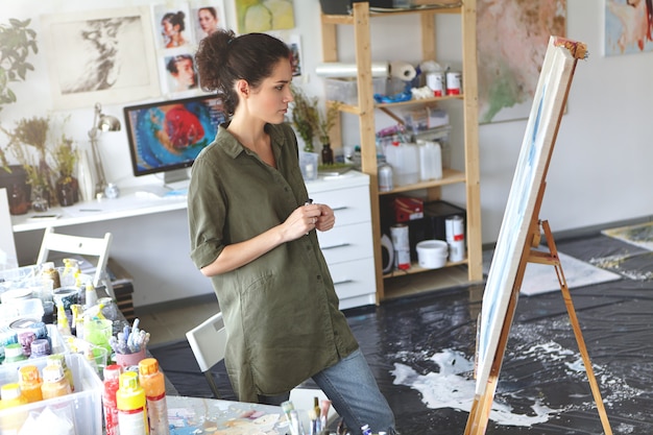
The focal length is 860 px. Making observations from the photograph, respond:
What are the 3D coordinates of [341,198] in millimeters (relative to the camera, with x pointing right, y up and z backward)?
(81, 101, -4625)

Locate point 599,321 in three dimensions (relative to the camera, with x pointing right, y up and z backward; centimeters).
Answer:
(137, -52, -434)

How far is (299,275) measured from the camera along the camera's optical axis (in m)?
2.38

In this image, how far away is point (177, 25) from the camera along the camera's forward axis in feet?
15.7

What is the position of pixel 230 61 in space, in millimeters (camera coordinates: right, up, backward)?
(-259, 420, -2318)

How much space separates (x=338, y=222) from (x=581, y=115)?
2.14m

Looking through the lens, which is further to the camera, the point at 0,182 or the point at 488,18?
the point at 488,18

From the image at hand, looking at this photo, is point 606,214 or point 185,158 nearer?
point 185,158

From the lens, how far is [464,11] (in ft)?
15.3

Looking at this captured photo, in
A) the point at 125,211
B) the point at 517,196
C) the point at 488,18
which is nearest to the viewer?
the point at 517,196

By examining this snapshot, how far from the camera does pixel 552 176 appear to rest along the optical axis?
5840 millimetres

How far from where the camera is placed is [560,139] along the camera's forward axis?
5.77m

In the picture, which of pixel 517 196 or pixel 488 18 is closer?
pixel 517 196

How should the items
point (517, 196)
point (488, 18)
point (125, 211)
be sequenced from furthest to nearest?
point (488, 18), point (125, 211), point (517, 196)

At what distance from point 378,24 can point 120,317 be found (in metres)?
2.84

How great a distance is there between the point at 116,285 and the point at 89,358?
2146 millimetres

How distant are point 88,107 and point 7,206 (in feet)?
2.57

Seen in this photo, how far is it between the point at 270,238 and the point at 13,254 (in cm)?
235

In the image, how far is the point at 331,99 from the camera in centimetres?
507

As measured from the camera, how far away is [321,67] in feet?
16.4

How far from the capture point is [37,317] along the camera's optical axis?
9.02ft

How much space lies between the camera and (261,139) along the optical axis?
2.43m

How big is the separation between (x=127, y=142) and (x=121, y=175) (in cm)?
21
